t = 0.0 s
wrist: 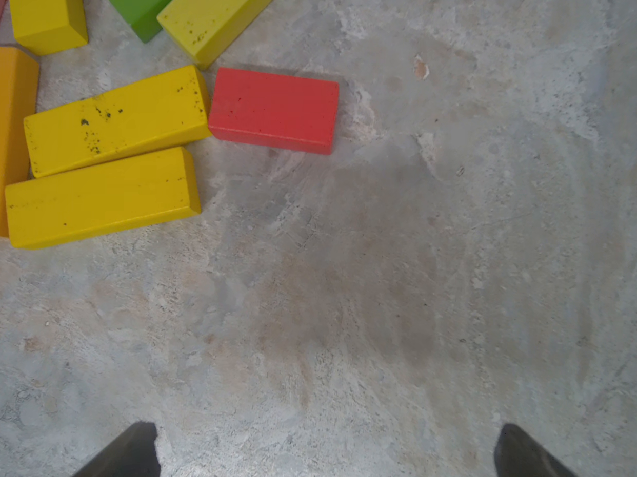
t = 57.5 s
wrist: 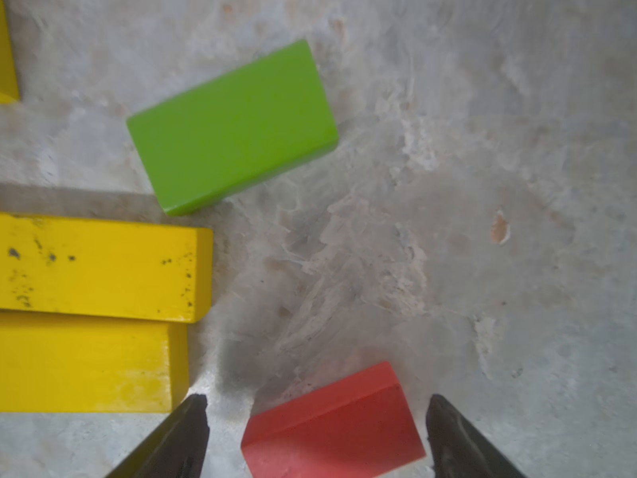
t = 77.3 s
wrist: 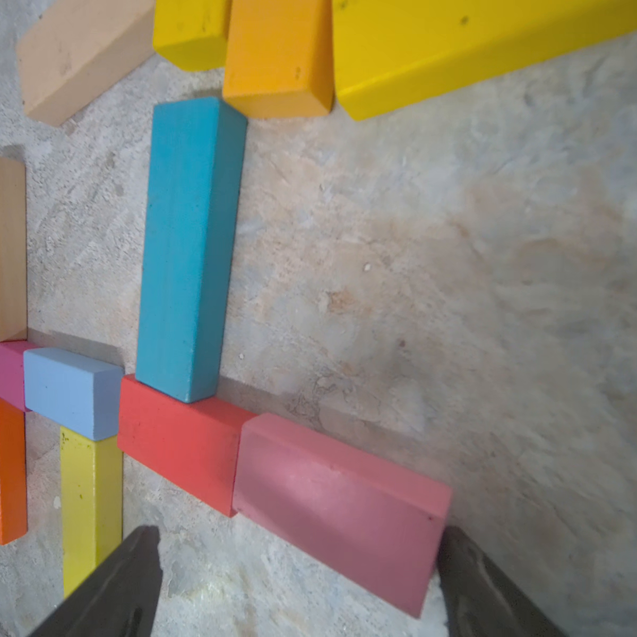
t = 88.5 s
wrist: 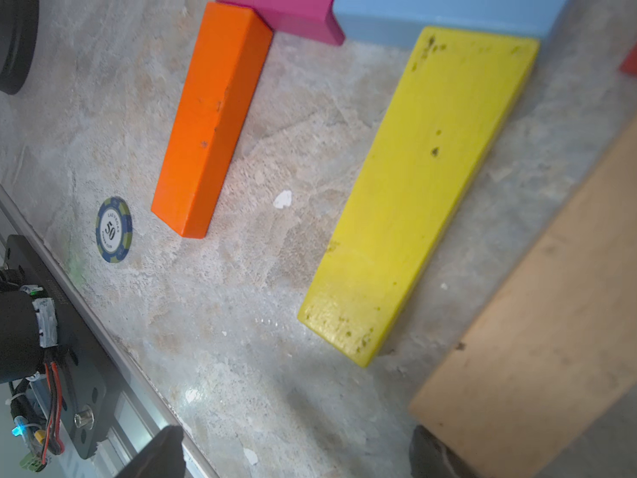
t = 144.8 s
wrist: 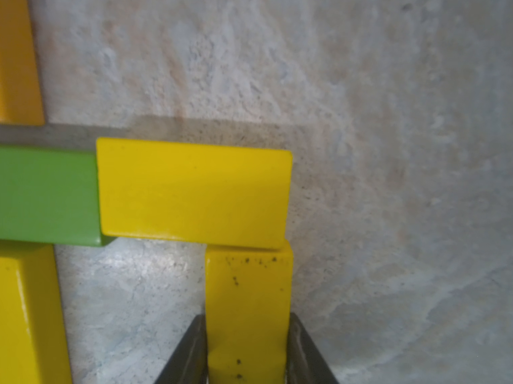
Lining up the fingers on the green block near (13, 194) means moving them 7.6 cm to the left and 5.5 cm up.
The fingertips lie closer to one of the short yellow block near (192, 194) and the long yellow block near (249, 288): the long yellow block.
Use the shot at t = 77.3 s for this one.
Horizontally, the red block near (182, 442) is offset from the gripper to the left.
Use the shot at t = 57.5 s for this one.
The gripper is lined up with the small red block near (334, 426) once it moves 0.7 cm to the right and 0.5 cm down.
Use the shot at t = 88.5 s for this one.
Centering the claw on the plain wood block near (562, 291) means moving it 6.2 cm to the right and 5.4 cm up.
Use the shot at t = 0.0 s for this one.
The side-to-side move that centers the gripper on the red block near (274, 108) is 2.5 cm to the left.
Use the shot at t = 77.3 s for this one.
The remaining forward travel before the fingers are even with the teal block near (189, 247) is 5.3 cm.
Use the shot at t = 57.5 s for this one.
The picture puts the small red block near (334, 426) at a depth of 9.4 cm.
